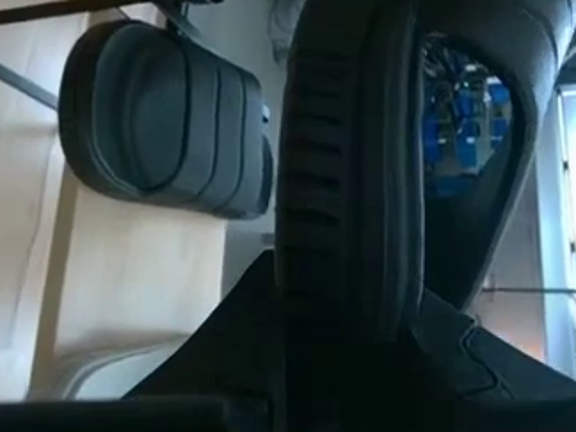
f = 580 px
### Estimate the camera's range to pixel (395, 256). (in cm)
8.1cm

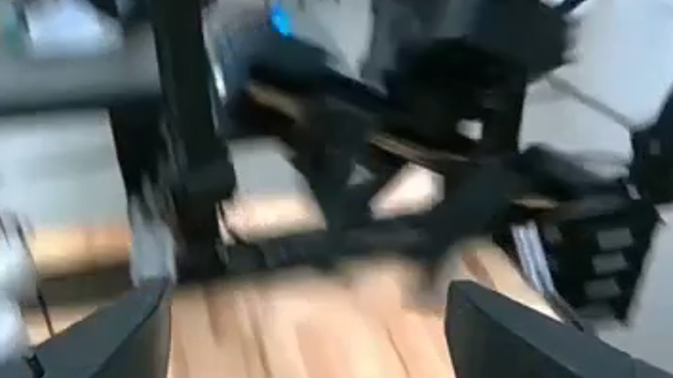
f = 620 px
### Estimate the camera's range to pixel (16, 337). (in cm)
40.0cm

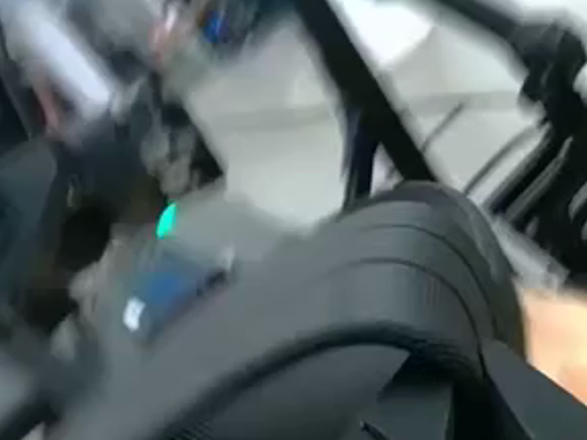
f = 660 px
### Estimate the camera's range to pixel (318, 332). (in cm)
9.6cm

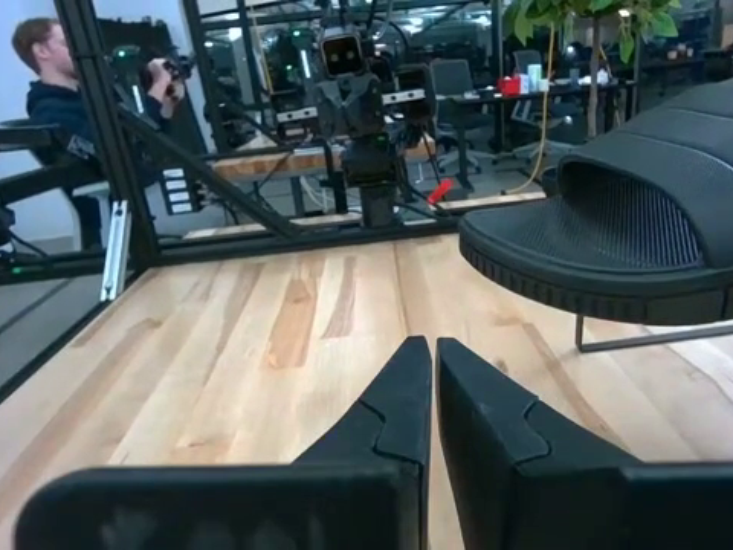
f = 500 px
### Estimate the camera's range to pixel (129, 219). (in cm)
73.5cm

